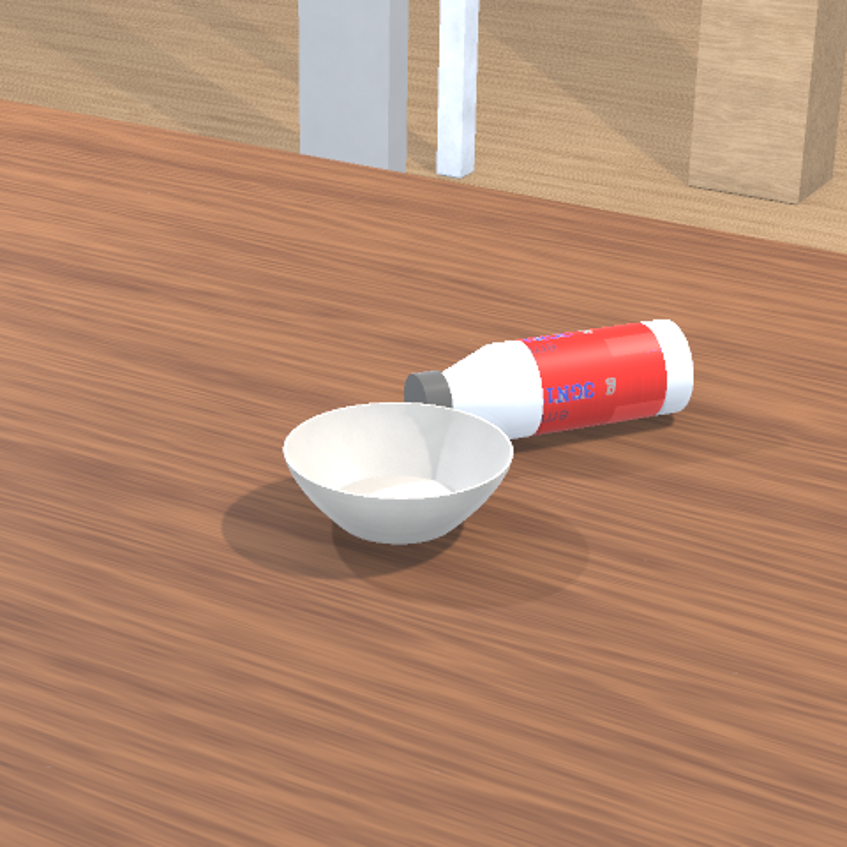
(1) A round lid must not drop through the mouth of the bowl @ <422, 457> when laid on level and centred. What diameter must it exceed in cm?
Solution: ~10.0 cm
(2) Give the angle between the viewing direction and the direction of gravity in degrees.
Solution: ~66 deg
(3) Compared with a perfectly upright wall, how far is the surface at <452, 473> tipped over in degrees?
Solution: ~42 deg
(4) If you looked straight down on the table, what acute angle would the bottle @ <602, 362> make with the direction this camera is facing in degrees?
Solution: ~67 deg
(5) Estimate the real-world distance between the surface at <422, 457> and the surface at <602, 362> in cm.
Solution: ~10.7 cm
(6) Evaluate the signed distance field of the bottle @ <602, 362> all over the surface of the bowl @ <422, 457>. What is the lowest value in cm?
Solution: ~1.0 cm
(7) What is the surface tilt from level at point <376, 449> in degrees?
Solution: ~52 deg
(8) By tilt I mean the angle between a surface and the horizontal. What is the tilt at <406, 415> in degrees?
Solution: ~68 deg
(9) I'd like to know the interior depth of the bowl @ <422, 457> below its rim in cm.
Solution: ~2.9 cm
